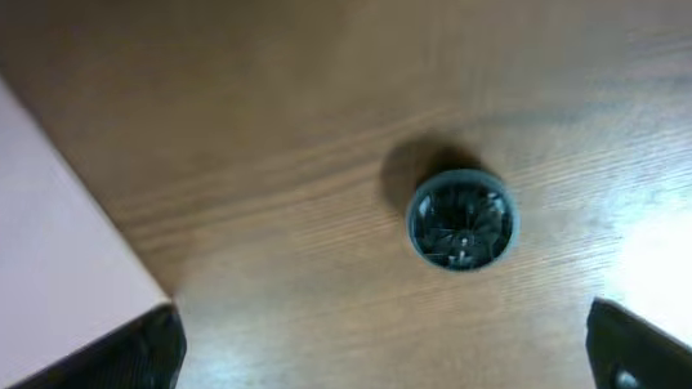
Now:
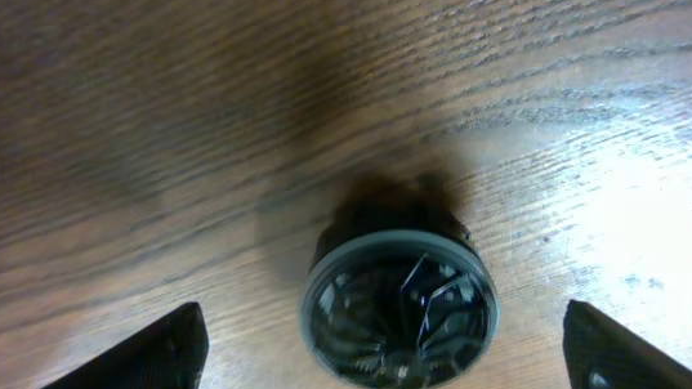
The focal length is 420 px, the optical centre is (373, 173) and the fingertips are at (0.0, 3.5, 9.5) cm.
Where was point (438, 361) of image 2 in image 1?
[482, 248]
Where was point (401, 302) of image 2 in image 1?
[465, 211]
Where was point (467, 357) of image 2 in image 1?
[499, 248]
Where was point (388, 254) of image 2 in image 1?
[459, 183]
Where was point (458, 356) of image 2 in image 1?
[493, 246]
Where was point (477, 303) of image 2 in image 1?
[507, 214]
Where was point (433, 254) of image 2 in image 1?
[484, 185]
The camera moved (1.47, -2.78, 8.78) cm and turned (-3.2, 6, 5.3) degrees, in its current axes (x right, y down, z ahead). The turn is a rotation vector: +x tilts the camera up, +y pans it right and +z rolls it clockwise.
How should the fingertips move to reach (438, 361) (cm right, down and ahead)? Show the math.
Same point in image 1: (482, 248)
Lens distortion: small
Corrected for the turn = (482, 248) rotated by (3.2, -6, -5.3) degrees = (441, 215)
Disparity in y = 215 - 361 = -146 px
Pixels from centre = 215 - 173 = 42 px
Depth = (focal length · move down - pixels from centre · move ahead) / disparity = (420 · (-2.78) - 42 · 8.78) / (-146) = (-1167.6 - 368.76) / (-146) = -1536.36 / (-146) = 10.5 cm
Right of the camera = (x - centre x) · depth / focal length = (438 - 373) · 10.5 / 420 = 1.6 cm
Down from the camera = (y - centre y) · depth / focal length = (361 - 173) · 10.5 / 420 = 4.7 cm
From the fingertips = (right, down, depth) - fingertips = (1.6, 4.7, 10.5) - (0.0, 3.5, 9.5) = (1.6, 1.2, 1.0) cm
Between the fingers? maybe
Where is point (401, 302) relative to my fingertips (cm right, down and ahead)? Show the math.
Same point in image 1: (465, 211)
Lens distortion: small
Corrected for the turn = (465, 211) rotated by (3.2, -6, -5.3) degrees = (422, 181)
Disparity in y = 181 - 302 = -121 px
Pixels from centre = 181 - 173 = 8 px
Depth = (focal length · move down - pixels from centre · move ahead) / disparity = (420 · (-2.78) - 8 · 8.78) / (-121) = (-1167.6 - 70.24) / (-121) = -1237.84 / (-121) = 10.2 cm
Right of the camera = (x - centre x) · depth / focal length = (401 - 373) · 10.2 / 420 = 0.7 cm
Down from the camera = (y - centre y) · depth / focal length = (302 - 173) · 10.2 / 420 = 3.1 cm
From the fingertips = (right, down, depth) - fingertips = (0.7, 3.1, 10.2) - (0.0, 3.5, 9.5) = (0.7, -0.4, 0.7) cm
Between the fingers? maybe
